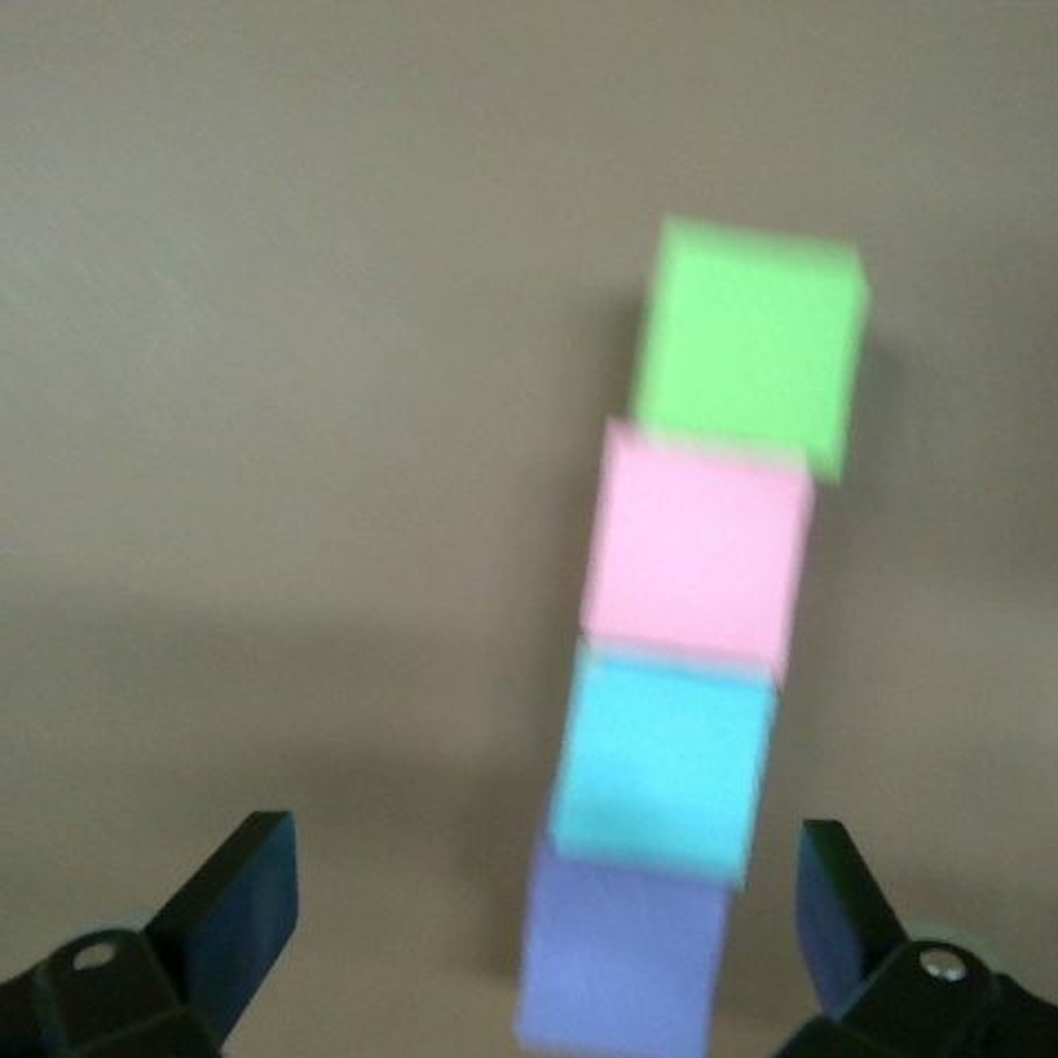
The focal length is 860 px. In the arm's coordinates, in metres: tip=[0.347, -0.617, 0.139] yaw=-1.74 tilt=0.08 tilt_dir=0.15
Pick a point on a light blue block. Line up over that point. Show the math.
Light blue block: at (666, 739)
Where the gripper would land: (576, 740)
Error right in the image: about 0.027 m
Error up in the image: about 0.000 m
Image right, in the arm's axes = (cos(yaw), sin(yaw)) = (cos(-1.74), sin(-1.74)) = (-0.168, -0.986)
Image up, in the arm's axes = (-sin(yaw), cos(yaw)) = (0.986, -0.168)
Move = error right * image right + error up * image up = 0.027 * (-0.168, -0.986) + 0.000 * (0.986, -0.168) = (-0.005, -0.027) m
New position = tip + move = (0.347, -0.617) + (-0.005, -0.027) = (0.342, -0.644) m
Length of the move = sqrt((-0.005)^2 + (-0.027)^2) = 0.027 m
Already lined up (within 0.02 m)? 0.027 >= 0.02, so no
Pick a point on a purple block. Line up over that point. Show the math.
Purple block: at (622, 957)
Where the gripper would land: (576, 740)
Error right in the image: about 0.013 m
Error up in the image: about -0.068 m
Image right, in the arm's axes = (cos(yaw), sin(yaw)) = (cos(-1.74), sin(-1.74)) = (-0.168, -0.986)
Image up, in the arm's axes = (-sin(yaw), cos(yaw)) = (0.986, -0.168)
Move = error right * image right + error up * image up = 0.013 * (-0.168, -0.986) + (-0.068) * (0.986, -0.168) = (-0.069, -0.001) m
New position = tip + move = (0.347, -0.617) + (-0.069, -0.001) = (0.278, -0.618) m
Length of the move = sqrt((-0.069)^2 + (-0.001)^2) = 0.069 m
Already lined up (within 0.02 m)? 0.069 >= 0.02, so no
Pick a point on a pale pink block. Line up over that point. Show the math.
Pale pink block: at (699, 523)
Where the gripper would land: (576, 740)
Error right in the image: about 0.038 m
Error up in the image: about 0.064 m
Image right, in the arm's axes = (cos(yaw), sin(yaw)) = (cos(-1.74), sin(-1.74)) = (-0.168, -0.986)
Image up, in the arm's axes = (-sin(yaw), cos(yaw)) = (0.986, -0.168)
Move = error right * image right + error up * image up = 0.038 * (-0.168, -0.986) + 0.064 * (0.986, -0.168) = (0.057, -0.048) m
New position = tip + move = (0.347, -0.617) + (0.057, -0.048) = (0.404, -0.665) m
Length of the move = sqrt(0.057^2 + (-0.048)^2) = 0.075 m
Already lined up (within 0.02 m)? 0.075 >= 0.02, so no
